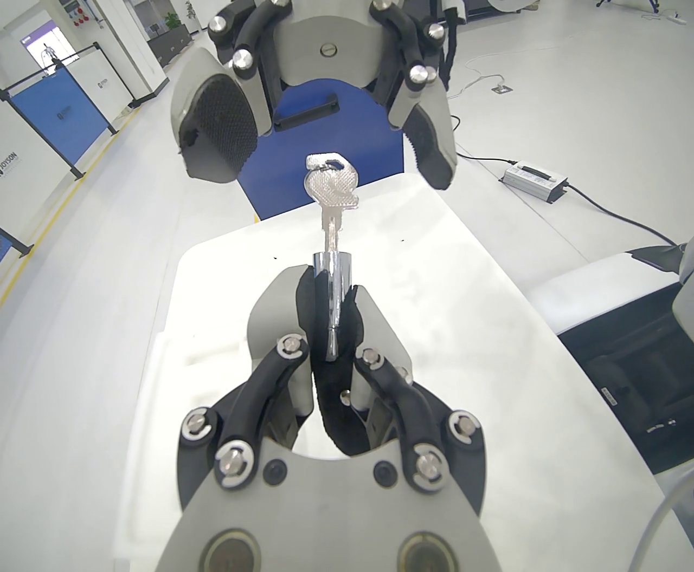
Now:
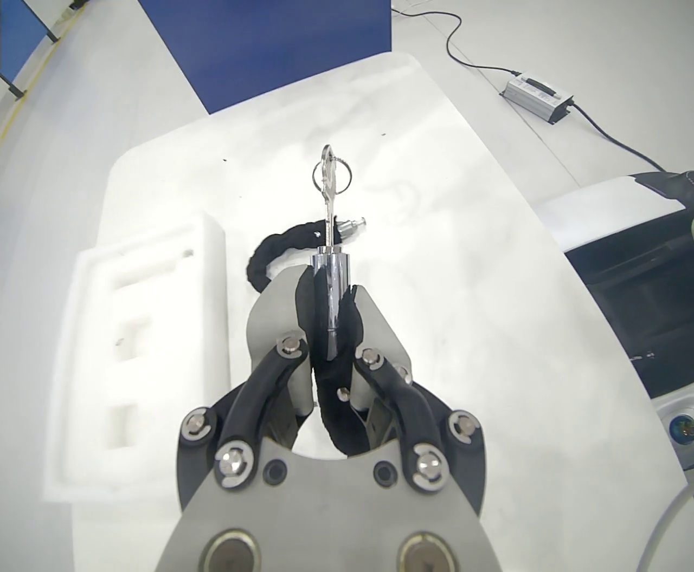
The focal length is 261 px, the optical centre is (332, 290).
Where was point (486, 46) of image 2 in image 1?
[483, 140]
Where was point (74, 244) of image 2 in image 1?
[118, 310]
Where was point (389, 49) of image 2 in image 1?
[402, 170]
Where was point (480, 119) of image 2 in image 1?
[483, 202]
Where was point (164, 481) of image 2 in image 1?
hidden
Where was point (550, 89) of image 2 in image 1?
[545, 174]
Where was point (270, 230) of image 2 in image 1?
hidden
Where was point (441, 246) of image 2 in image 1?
[456, 333]
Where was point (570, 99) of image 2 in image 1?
[565, 181]
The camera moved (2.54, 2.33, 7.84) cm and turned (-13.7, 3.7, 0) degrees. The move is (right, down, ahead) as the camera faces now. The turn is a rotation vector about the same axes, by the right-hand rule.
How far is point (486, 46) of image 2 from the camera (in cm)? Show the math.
In image 1: (483, 140)
Lens distortion: too large to triangulate
Depth: about 131.3 cm
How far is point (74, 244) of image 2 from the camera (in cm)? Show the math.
In image 1: (118, 310)
Lens distortion: too large to triangulate
Depth: about 132.0 cm
